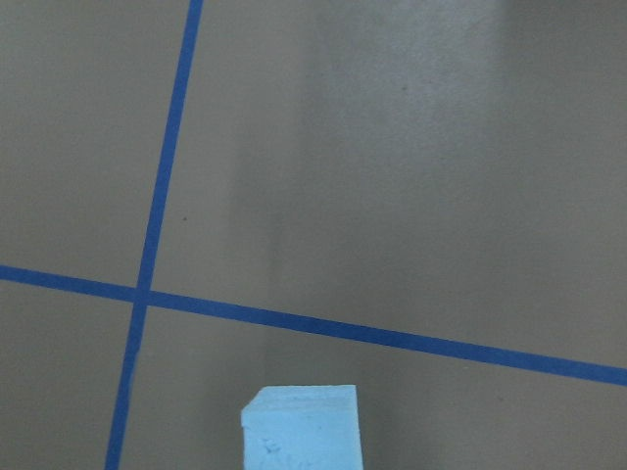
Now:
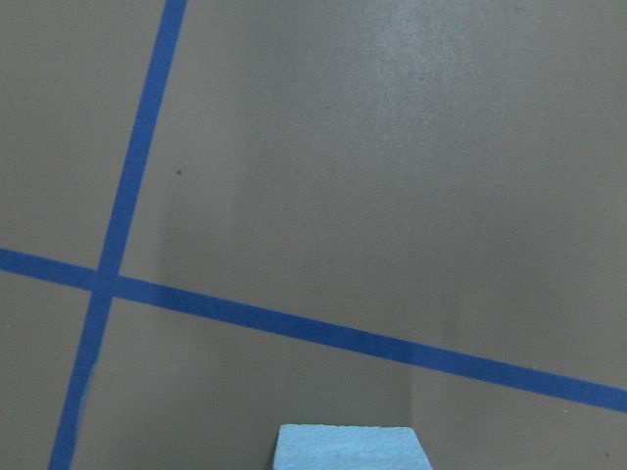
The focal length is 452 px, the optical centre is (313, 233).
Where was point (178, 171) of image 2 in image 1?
[184, 218]
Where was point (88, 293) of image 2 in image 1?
[131, 304]
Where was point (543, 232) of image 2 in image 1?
[439, 239]
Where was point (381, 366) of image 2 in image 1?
[331, 342]
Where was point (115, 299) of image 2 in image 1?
[148, 306]
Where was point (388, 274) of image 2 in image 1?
[332, 277]
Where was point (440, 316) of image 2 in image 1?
[370, 304]
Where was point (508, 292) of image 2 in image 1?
[418, 284]
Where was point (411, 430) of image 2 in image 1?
[354, 386]
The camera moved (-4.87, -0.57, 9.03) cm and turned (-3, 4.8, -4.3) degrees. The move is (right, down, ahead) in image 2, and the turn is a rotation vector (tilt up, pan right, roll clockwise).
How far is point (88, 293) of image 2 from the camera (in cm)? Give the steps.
Match in image 1: (131, 304)
Lens distortion: small
Without the rotation = (131, 304) rotated by (3, -4.8, 4.3) degrees = (83, 267)
Parallax in y = 267 - 293 = -26 px
Pixels from centre = 267 - 233 = 34 px
Depth = (focal length * move down - pixels from centre * move ahead) / parallax = (452 * (-0.57) - 34 * 9.03) / (-26) = (-257.64 - 307.02) / (-26) = -564.66 / (-26) = 21.7 cm
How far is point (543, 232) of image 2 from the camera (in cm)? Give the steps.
Match in image 1: (439, 239)
Lens distortion: small
Without the rotation = (439, 239) rotated by (3, -4.8, 4.3) degrees = (399, 223)
Parallax in x = 399 - 543 = -144 px
Pixels from centre = 399 - 313 = 86 px
Depth = (focal length * move right - pixels from centre * move ahead) / parallax = (452 * (-4.87) - 86 * 9.03) / (-144) = (-2201.24 - 776.58) / (-144) = -2977.82 / (-144) = 20.7 cm
